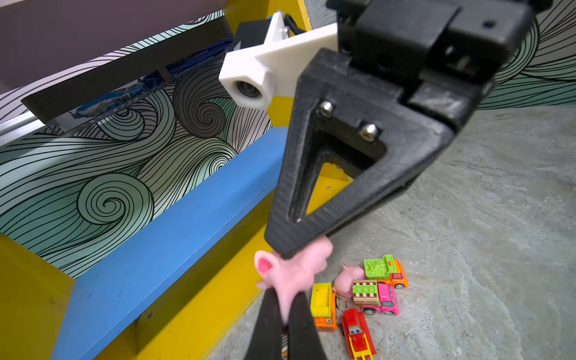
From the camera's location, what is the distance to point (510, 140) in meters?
0.37

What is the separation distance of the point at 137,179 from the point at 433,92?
0.62 m

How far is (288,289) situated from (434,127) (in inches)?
3.25

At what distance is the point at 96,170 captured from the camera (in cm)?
46.6

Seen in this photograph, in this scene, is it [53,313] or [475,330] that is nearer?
[475,330]

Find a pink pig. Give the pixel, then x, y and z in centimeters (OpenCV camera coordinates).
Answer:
(293, 270), at (0.4, 3.7, 9.2)

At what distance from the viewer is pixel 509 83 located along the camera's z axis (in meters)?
0.46

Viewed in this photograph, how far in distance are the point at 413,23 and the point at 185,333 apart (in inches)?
17.35

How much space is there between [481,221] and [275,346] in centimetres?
36.0

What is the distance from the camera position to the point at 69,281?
33.2 cm

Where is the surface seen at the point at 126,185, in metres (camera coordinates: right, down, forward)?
(-0.395, 0.004, 0.506)

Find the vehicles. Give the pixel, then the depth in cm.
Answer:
(375, 296), 24.1 cm

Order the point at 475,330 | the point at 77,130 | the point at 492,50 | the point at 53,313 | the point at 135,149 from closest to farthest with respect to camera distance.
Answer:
1. the point at 492,50
2. the point at 475,330
3. the point at 53,313
4. the point at 77,130
5. the point at 135,149

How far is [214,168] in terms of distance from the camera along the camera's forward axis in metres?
0.64

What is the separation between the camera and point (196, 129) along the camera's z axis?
0.59 meters

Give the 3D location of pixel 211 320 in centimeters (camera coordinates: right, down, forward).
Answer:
(-12.0, 21.1, 33.3)

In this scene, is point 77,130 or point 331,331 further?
point 77,130

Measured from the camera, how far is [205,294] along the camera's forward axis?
0.38m

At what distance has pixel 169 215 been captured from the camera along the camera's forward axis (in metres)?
0.38
